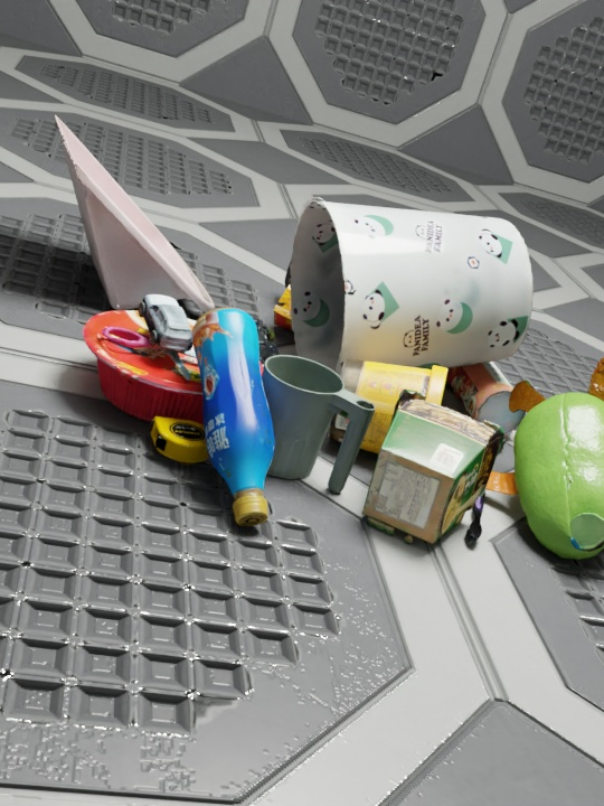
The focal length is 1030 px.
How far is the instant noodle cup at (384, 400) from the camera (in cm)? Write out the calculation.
Opposite edges: (332, 439), (448, 369)
Real size ≈ 15.1 cm
Size in pixels = sqrt((448 - 332)^2 + (439 - 369)^2) = 135 px
Depth = focal length * real size / size in pixels = 1030 * 15.1 / 135 = 115.2 cm
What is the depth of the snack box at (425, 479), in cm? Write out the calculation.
Opposite edges: (449, 408), (408, 541)
Real size ≈ 13.9 cm
Size in pixels = sqrt((449 - 408)^2 + (541 - 408)^2) = 139 px
Depth = focal length * real size / size in pixels = 1030 * 13.9 / 139 = 103.0 cm
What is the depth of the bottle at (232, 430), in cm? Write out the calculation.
Opposite edges: (223, 307), (250, 527)
Real size ≈ 21.0 cm
Size in pixels = sqrt((250 - 223)^2 + (527 - 307)^2) = 222 px
Depth = focal length * real size / size in pixels = 1030 * 21.0 / 222 = 97.4 cm
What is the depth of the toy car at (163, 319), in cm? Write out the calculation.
Opposite edges: (156, 293), (180, 352)
Real size ≈ 6.5 cm
Size in pixels = sqrt((180 - 156)^2 + (352 - 293)^2) = 64 px
Depth = focal length * real size / size in pixels = 1030 * 6.5 / 64 = 104.6 cm
